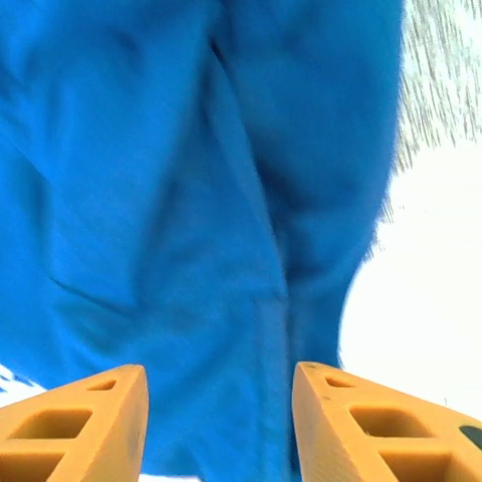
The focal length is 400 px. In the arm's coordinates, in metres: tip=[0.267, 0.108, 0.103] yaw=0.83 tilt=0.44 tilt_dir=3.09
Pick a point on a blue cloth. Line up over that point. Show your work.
Blue cloth: pixel (140, 181)
Where the gripper would land: (272, 299)
Offset right in the image ≈ -0.053 m
Offset up in the image ≈ 0.049 m
Image right, in the arm's axes = (cos(yaw), sin(yaw)) = (cos(0.83), sin(0.83)) = (0.675, 0.738)
Image up, in the arm's axes = (-sin(yaw), cos(yaw)) = (-0.738, 0.675)
Move = offset right × image right + offset up × image up = -0.053 × (0.675, 0.738) + 0.049 × (-0.738, 0.675) = (-0.072, -0.006) m
New position = tip + move = (0.267, 0.108) + (-0.072, -0.006) = (0.195, 0.102) m
Distance to move = √((-0.072)² + (-0.006)²) = 0.072 m
Already lined up (within 0.02 m)? 0.072 ≥ 0.02, so no
